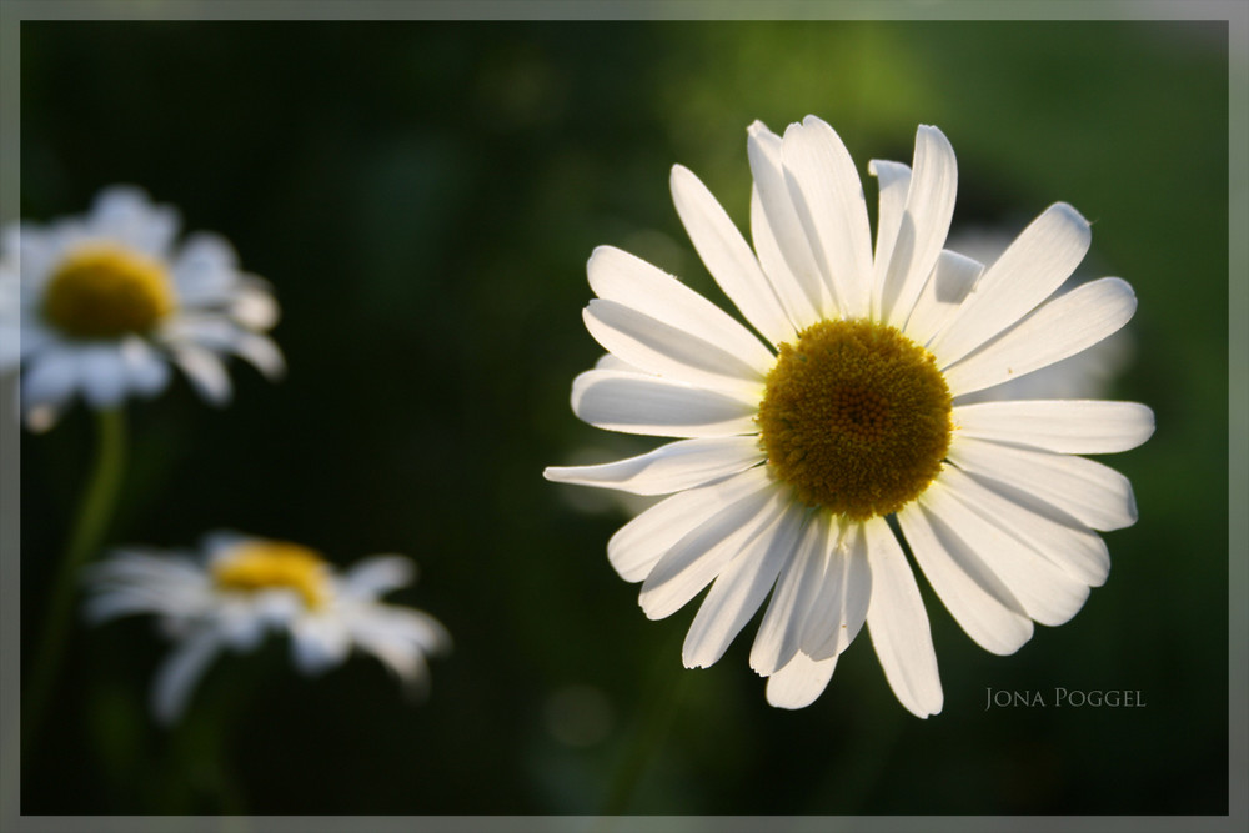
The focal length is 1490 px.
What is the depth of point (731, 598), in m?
0.12
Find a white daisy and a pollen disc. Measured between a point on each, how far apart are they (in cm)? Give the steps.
White daisy: pixel (856, 421), depth ≈ 12.2 cm
Pollen disc: pixel (854, 417), depth ≈ 12.2 cm
Difference across the image ≈ 0.0 cm
Depth difference = 12.2 - 12.2 = 0.0 cm
Straight-line distance = √(difference across the image² + depth difference²) = √(0.0² + 0.0²) = 0.0 cm
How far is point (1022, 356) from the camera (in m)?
0.12
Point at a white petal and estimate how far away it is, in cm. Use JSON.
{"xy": [667, 466], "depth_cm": 11.7}
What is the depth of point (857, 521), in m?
0.12
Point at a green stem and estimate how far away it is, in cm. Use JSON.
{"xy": [71, 570], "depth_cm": 15.4}
